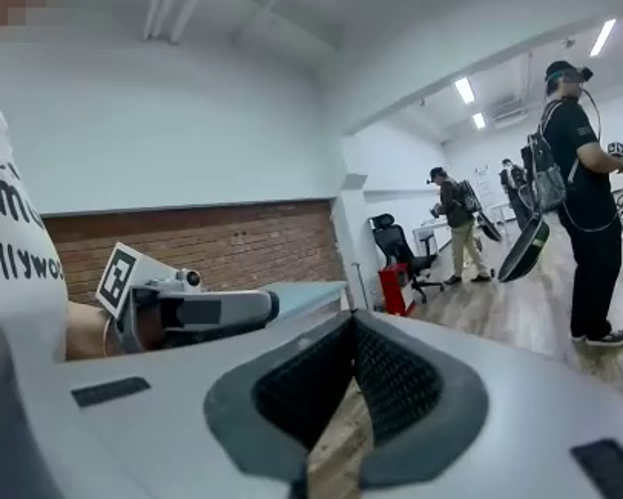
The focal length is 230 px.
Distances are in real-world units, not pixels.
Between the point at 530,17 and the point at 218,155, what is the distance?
109.74 inches

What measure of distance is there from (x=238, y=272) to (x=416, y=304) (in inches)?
75.54

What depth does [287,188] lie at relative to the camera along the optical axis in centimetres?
203.9

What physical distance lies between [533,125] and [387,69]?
5.09 metres

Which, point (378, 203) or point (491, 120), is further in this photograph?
point (491, 120)

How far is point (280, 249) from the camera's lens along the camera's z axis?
206.8cm

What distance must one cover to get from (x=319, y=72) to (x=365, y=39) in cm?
73.0

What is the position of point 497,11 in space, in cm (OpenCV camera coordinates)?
(148.8, -191.7, 88.2)

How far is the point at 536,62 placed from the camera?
7.085 feet

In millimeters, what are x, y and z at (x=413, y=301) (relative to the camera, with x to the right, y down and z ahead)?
(1127, 626, 2494)

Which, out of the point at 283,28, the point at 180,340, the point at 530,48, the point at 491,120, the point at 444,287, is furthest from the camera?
the point at 491,120

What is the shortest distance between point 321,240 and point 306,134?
1.13 m

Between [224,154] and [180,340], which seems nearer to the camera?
[180,340]

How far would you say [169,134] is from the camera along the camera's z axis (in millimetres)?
1397

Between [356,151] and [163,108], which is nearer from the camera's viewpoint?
[163,108]

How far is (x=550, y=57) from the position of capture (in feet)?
6.32

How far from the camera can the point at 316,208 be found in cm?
241.8

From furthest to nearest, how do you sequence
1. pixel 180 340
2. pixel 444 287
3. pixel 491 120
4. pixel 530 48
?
pixel 491 120
pixel 444 287
pixel 530 48
pixel 180 340

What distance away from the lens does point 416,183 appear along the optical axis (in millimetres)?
3941

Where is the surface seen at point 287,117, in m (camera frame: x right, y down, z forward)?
(-0.279, -1.302, 2.099)

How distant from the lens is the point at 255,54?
1864 mm

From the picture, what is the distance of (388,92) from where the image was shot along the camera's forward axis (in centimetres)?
181.4

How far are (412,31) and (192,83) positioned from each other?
2.06m
